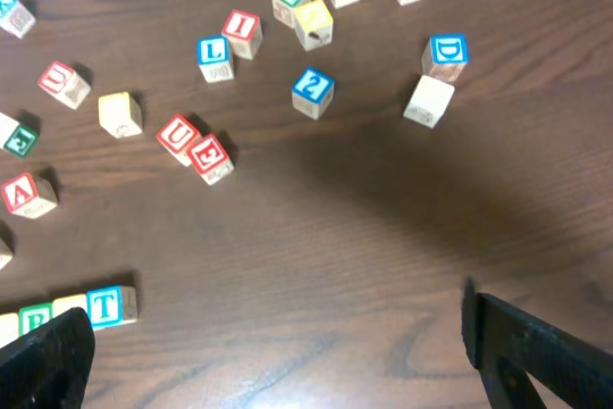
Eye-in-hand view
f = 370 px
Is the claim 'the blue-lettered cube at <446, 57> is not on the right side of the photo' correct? no
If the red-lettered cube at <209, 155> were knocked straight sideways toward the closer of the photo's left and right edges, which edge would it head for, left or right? left
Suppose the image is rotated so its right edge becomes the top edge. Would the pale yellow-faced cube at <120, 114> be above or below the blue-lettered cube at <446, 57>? below
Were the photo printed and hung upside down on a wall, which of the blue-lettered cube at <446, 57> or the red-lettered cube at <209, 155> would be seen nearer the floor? the blue-lettered cube
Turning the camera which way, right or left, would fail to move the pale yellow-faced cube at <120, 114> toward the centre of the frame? right
